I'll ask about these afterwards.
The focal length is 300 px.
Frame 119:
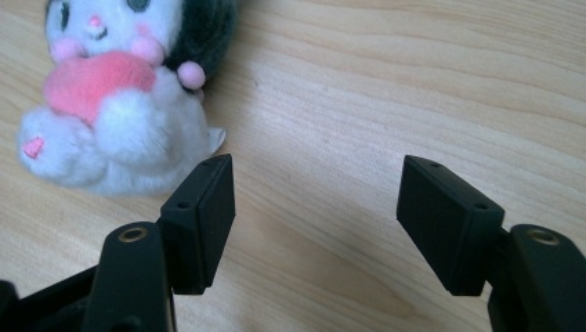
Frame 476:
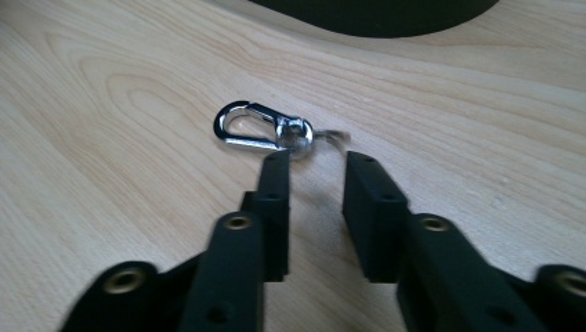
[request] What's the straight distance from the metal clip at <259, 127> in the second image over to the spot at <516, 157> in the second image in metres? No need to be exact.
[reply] Approximately 0.11m
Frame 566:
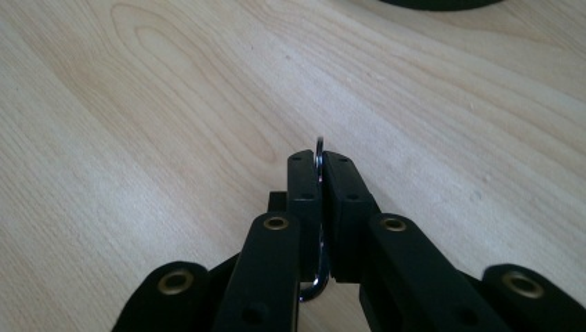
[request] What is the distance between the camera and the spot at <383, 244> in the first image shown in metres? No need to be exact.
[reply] Approximately 0.12m
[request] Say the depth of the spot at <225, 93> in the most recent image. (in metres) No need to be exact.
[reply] Approximately 0.14m
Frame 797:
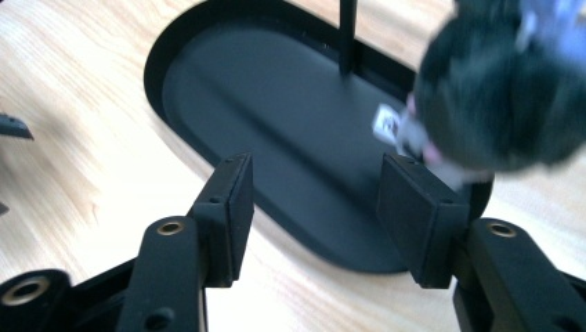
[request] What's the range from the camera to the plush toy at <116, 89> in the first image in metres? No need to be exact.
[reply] Approximately 0.09m
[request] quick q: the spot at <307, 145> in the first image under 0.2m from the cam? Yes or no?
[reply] Yes
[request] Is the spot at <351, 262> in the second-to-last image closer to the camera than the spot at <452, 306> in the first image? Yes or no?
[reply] Yes
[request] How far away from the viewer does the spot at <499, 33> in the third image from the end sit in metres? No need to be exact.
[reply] Approximately 0.15m
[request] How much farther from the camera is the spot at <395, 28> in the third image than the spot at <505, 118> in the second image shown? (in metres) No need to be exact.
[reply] 0.02m
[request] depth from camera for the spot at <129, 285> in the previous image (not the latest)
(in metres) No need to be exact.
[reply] Approximately 0.12m
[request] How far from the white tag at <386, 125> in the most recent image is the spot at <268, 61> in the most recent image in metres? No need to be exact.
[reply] Approximately 0.12m
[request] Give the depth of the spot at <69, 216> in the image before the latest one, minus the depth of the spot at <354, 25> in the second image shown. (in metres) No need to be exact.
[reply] -0.03m
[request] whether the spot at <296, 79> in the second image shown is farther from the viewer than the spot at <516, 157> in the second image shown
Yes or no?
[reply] Yes
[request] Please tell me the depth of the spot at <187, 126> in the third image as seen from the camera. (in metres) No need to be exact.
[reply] Approximately 0.14m
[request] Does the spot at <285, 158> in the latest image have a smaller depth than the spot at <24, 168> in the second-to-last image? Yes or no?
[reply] No
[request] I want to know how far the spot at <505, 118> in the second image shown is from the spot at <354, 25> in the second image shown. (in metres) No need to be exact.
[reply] Approximately 0.08m
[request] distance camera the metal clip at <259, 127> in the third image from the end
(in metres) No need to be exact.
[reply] Approximately 0.14m
